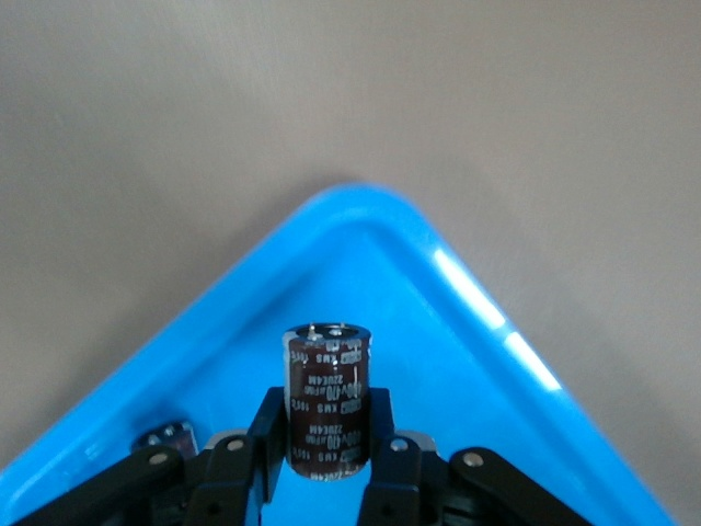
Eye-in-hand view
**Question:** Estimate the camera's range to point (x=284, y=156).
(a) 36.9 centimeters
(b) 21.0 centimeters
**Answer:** b

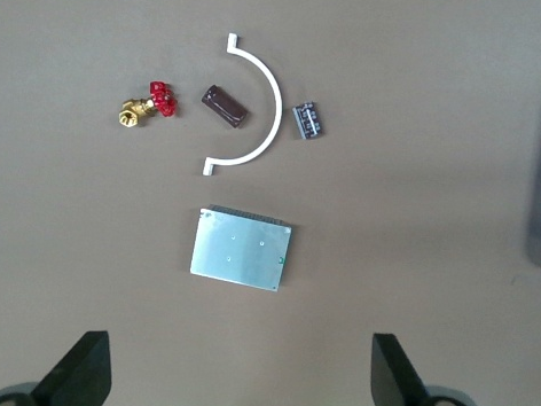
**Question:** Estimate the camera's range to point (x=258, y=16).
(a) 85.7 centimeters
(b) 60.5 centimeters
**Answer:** b

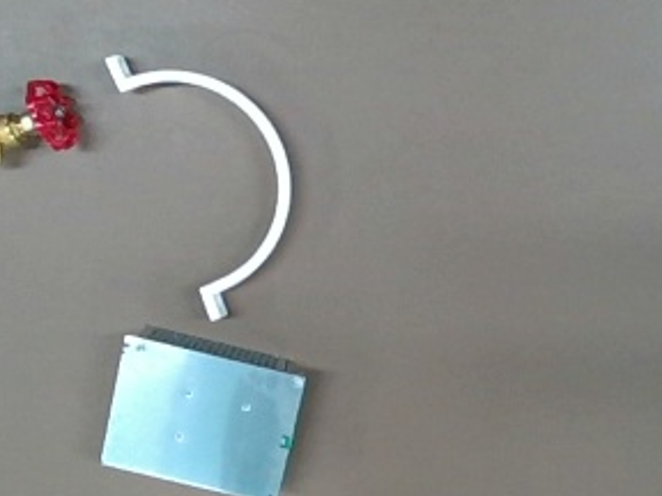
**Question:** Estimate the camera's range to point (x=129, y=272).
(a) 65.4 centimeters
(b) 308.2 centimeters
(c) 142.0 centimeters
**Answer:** a

